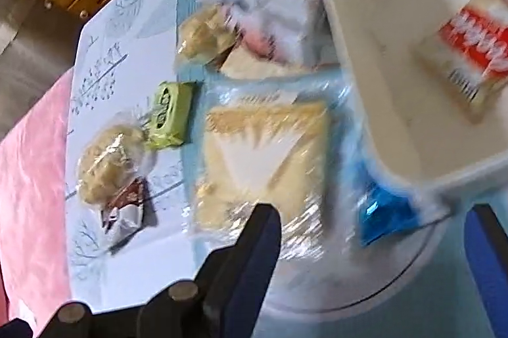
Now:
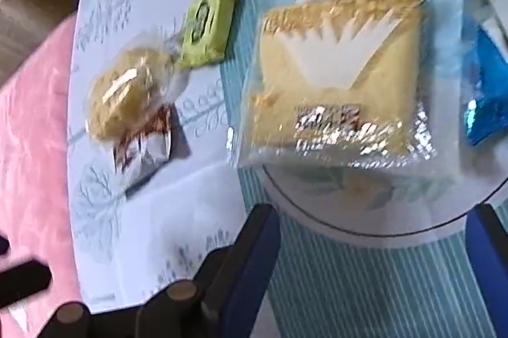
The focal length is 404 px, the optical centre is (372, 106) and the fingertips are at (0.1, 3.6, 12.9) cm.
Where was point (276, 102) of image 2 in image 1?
[215, 192]
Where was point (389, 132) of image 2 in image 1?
[293, 230]
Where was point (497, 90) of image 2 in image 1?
[384, 200]
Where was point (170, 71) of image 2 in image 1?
[142, 149]
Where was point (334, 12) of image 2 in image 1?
[254, 119]
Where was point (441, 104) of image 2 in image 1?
[343, 206]
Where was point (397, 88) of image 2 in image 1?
[300, 193]
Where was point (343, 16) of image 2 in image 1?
[261, 124]
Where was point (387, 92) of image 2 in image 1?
[292, 196]
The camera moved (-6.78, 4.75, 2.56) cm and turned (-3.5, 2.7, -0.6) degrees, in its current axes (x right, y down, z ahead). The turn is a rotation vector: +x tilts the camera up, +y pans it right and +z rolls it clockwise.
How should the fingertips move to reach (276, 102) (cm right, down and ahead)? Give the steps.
In image 1: (215, 192)
Lens distortion: too large to triangulate
Depth ≈ 23.6 cm
Right of the camera = (x − centre x) × depth / focal length = (276 − 372) × 23.6 / 404 = -5.6 cm
Down from the camera = (y − centre y) × depth / focal length = (102 − 106) × 23.6 / 404 = -0.2 cm
From the fingertips = (right, down, depth) − fingertips = (-5.6, -0.2, 23.6) − (0.1, 3.6, 12.9) = (-5.7, -3.8, 10.7) cm
If I closed now, would that point be between the fingertips? no
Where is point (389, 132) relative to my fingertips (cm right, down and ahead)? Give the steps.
In image 1: (293, 230)
Lens distortion: small
Without the rotation = (293, 230) rotated by (3.5, -2.7, 0.6) degrees = (273, 204)
Shift in x = 273 − 389 = -116 px
Pixels from centre = 273 − 372 = -99 px
Depth = (focal length × move right − pixels from centre × move ahead) / shift = (404 × (-6.78) − (-99) × 2.56) / (-116) = (-2739.12 − (-253.44)) / (-116) = -2485.68 / (-116) = 21.4 cm
Right of the camera = (x − centre x) × depth / focal length = (389 − 372) × 21.4 / 404 = 0.9 cm
Down from the camera = (y − centre y) × depth / focal length = (132 − 106) × 21.4 / 404 = 1.4 cm
From the fingertips = (right, down, depth) − fingertips = (0.9, 1.4, 21.4) − (0.1, 3.6, 12.9) = (0.8, -2.2, 8.5) cm
If I closed now, would that point be between the fingertips? no
